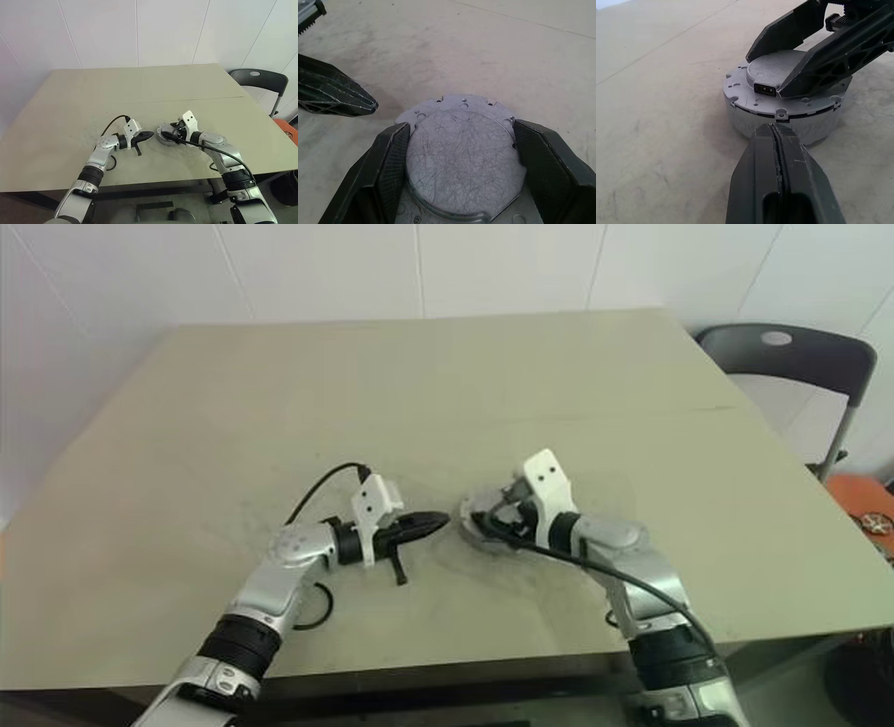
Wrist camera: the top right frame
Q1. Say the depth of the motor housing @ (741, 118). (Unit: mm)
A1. Around 125 millimeters.

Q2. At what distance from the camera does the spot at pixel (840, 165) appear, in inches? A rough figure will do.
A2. Around 4 inches.

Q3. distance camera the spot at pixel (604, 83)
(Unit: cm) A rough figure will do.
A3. Around 22 centimeters.

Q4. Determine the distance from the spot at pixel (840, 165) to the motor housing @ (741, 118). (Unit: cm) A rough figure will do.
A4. Around 6 centimeters.

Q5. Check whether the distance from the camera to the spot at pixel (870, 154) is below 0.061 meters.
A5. Nope.

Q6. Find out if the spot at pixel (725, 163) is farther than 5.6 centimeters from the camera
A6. Yep.

